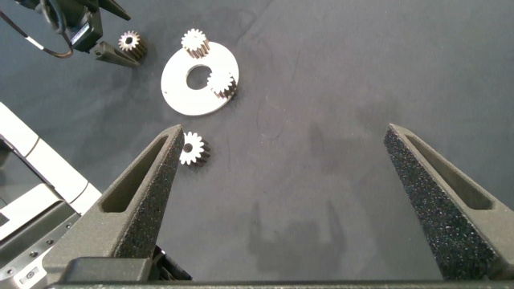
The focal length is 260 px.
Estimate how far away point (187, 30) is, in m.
0.488
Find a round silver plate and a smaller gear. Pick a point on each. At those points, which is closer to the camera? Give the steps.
Round silver plate: pixel (193, 101), depth ≈ 43.9 cm
Smaller gear: pixel (195, 153), depth ≈ 39.3 cm
Comparison: 39.3 < 43.9
Closer to the camera: smaller gear
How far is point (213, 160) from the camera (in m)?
0.415
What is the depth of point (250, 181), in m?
0.399
